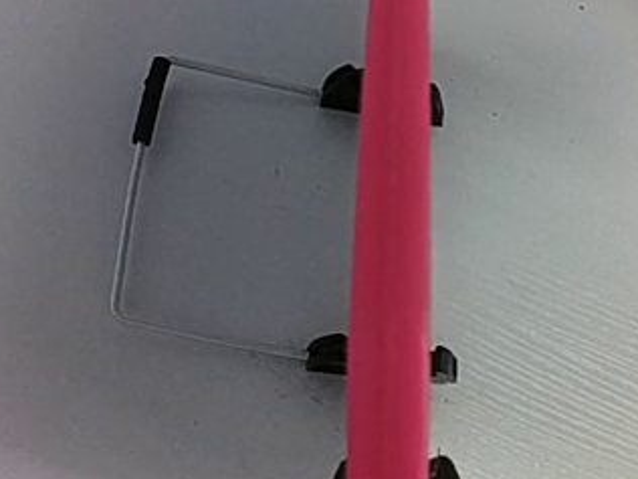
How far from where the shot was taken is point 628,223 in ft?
1.341

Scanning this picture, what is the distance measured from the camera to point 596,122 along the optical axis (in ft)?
1.437

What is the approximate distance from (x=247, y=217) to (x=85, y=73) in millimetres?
131

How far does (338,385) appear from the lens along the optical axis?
338 mm

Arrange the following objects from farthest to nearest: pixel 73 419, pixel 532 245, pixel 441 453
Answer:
pixel 532 245, pixel 441 453, pixel 73 419

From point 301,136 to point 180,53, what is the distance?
9.1 cm

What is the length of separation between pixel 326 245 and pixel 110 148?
130 mm

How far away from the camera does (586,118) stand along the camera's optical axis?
17.23 inches

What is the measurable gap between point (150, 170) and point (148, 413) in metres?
0.129

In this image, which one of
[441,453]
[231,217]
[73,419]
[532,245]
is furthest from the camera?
[532,245]

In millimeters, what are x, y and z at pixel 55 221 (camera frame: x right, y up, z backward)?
(-138, 6, -344)

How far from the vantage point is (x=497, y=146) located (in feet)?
1.357

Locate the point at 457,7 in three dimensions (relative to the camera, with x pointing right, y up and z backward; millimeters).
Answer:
(96, 163, -456)

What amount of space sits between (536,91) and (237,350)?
0.860 feet

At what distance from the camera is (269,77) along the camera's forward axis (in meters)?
0.403

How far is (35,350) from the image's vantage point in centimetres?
31.7

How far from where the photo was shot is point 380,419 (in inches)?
2.20

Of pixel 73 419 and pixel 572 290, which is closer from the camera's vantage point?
pixel 73 419

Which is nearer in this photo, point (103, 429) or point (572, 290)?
point (103, 429)

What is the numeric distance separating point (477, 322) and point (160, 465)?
180 mm

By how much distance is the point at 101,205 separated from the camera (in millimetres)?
352

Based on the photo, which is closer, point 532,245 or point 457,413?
point 457,413

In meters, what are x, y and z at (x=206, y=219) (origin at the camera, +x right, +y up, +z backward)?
(-0.059, 0.010, -0.360)
